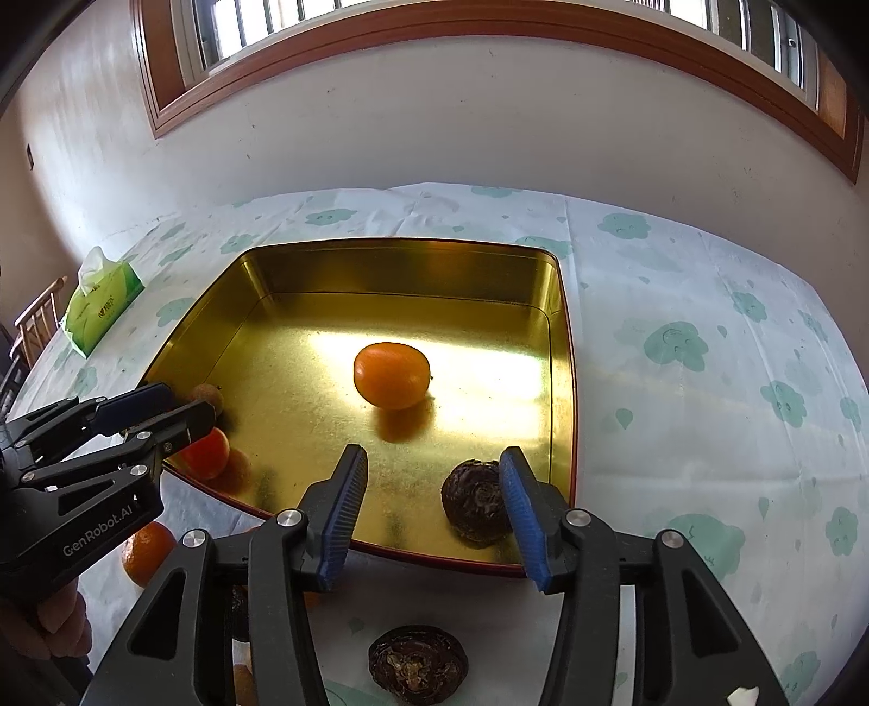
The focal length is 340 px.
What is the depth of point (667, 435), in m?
0.16
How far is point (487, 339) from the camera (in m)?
0.21
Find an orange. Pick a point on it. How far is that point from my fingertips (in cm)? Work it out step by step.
Where the fingertips would meet: at (435, 461), depth ≈ 12.9 cm
Orange: at (391, 375), depth ≈ 16.4 cm
Forward = object depth - fingertip depth = 16.4 - 12.9 = 3.5 cm
Right of the fingertips ≈ -2.1 cm
Down from the fingertips ≈ -3.3 cm
Total distance = sqrt(forward^2 + right^2 + down^2) = sqrt(3.5^2 + (-2.1)^2 + (-3.3)^2) = 5.2 cm
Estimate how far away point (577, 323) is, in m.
0.22
